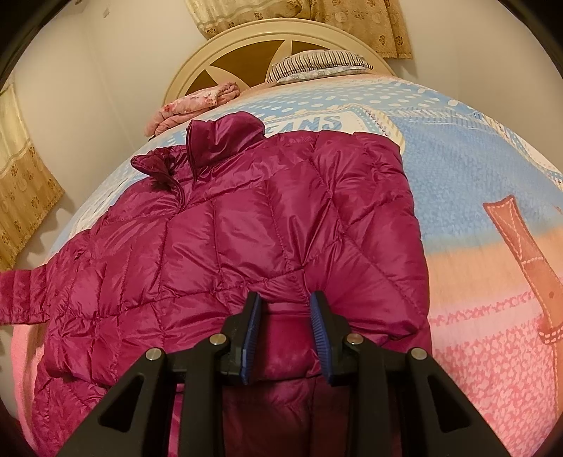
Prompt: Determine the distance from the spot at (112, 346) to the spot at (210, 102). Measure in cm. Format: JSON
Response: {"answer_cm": 119.4}

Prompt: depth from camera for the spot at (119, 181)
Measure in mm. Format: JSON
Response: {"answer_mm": 538}

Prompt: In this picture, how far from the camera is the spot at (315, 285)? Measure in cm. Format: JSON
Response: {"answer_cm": 12.2}

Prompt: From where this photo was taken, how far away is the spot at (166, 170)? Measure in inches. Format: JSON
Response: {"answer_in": 10.0}

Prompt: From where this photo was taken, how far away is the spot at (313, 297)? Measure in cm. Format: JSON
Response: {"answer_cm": 10.6}

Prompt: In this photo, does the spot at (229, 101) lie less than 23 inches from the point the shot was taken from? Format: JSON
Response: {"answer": false}

